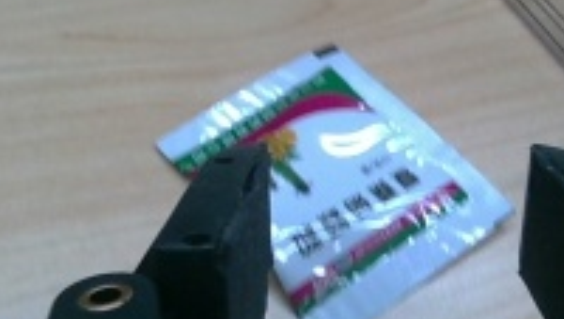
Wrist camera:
Give me the direct distance from the sachet near (334, 190) to the spot at pixel (195, 148). Give it in meters. Answer in a sentence.
Answer:
Between the sachet near (334, 190) and the spot at pixel (195, 148), the distance is 0.043 m.
Next, the distance between the spot at pixel (432, 309) and the spot at pixel (477, 297). Give it in meters. Answer in a sentence.
Answer:
The spot at pixel (477, 297) lies at a distance from the spot at pixel (432, 309) of about 0.013 m.
Tell me the distance from the viewpoint to the spot at pixel (49, 153). Give it in meters. Answer in a sentence.
Answer:
The z-distance from the camera to the spot at pixel (49, 153) is 0.185 m.
If I drew a straight line from the spot at pixel (43, 221) to the spot at pixel (49, 153), how long would it be, in meters? Answer in a sentence.
Answer:
A straight line from the spot at pixel (43, 221) to the spot at pixel (49, 153) would be 0.024 m long.
Checking: how far is the sachet near (334, 190) from my camera right now, in meters? Answer in a sentence.
Answer:
The z-distance from the camera to the sachet near (334, 190) is 0.175 m.
Length of the straight line joining the spot at pixel (122, 71) and the spot at pixel (311, 60), in meters? Answer in a sentence.
Answer:
The estimated distance from the spot at pixel (311, 60) to the spot at pixel (122, 71) is 0.063 m.
Camera-to-spot at pixel (432, 309) range, in meters? Answer in a sentence.
Answer:
From the lens, the spot at pixel (432, 309) is about 0.158 m away.
Can you tell how far the spot at pixel (311, 60) is from the camera, in meters? Answer in a sentence.
Answer:
Seen from the camera, the spot at pixel (311, 60) lies at a depth of 0.211 m.
